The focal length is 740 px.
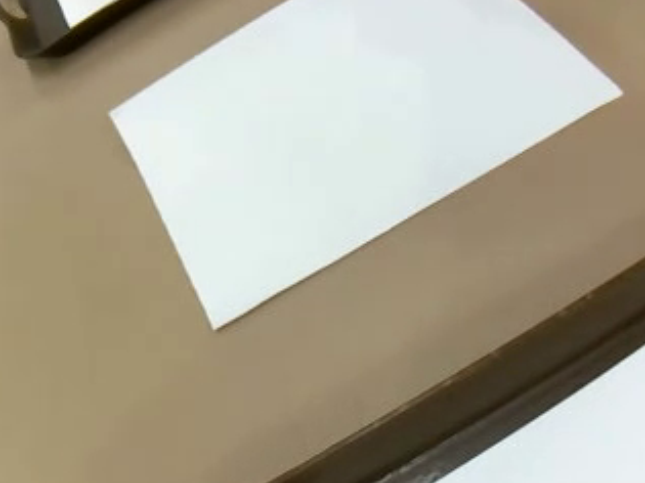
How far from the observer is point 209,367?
424 mm

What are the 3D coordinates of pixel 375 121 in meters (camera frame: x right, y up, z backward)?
(0.035, 0.079, -0.481)

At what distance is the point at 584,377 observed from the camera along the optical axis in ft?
1.16

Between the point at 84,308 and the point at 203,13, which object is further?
the point at 203,13

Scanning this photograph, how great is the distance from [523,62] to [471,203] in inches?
4.61

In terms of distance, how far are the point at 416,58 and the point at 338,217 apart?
0.443ft

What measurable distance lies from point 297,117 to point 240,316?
0.15 meters

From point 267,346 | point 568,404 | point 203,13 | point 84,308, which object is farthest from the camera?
point 203,13

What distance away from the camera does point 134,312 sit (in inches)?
18.12

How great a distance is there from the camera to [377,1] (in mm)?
541

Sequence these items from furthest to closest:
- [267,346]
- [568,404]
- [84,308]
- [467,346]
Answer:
1. [84,308]
2. [267,346]
3. [467,346]
4. [568,404]

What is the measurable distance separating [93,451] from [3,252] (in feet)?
0.63

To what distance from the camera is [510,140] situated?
17.52 inches

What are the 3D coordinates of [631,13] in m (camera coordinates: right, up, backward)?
(0.215, 0.165, -0.472)

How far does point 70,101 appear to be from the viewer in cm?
58.9

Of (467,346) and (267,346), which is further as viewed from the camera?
(267,346)

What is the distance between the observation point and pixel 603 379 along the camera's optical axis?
350 millimetres

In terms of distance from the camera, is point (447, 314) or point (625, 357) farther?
point (447, 314)

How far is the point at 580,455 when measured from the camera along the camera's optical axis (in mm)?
335

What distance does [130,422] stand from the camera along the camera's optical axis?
421 millimetres

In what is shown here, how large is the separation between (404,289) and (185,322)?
0.14 metres

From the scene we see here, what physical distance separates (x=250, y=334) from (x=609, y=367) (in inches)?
7.98

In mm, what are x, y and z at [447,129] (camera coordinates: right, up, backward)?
(79, 72, -462)
